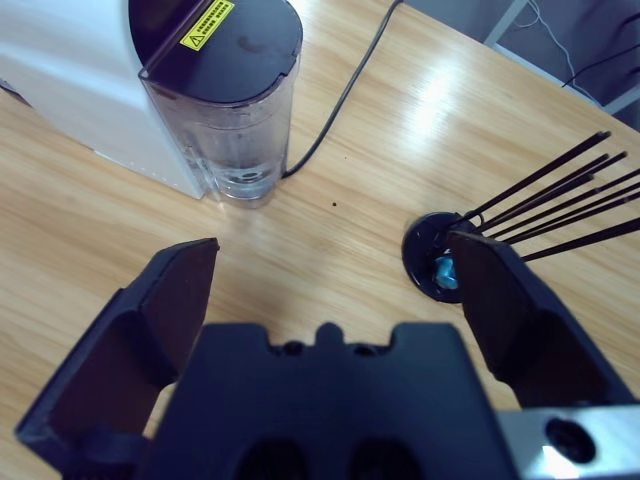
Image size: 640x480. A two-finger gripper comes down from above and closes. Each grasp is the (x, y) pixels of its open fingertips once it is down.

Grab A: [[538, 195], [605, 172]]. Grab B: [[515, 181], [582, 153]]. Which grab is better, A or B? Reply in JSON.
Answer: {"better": "A", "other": "blocked"}

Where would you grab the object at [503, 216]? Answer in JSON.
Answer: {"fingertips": [[549, 187], [598, 184]]}

